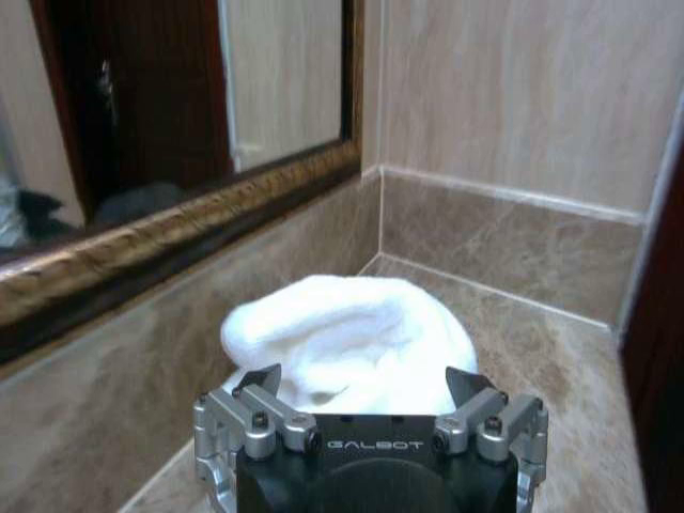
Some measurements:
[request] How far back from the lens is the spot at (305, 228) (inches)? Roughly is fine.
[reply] 17 inches
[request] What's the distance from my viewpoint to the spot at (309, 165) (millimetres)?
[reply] 421 millimetres
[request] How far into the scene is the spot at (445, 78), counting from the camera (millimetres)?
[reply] 529 millimetres
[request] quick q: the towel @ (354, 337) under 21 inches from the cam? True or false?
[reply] true
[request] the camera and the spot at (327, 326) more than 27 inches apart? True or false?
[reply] false
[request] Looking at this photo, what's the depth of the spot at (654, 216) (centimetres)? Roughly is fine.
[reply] 44 centimetres
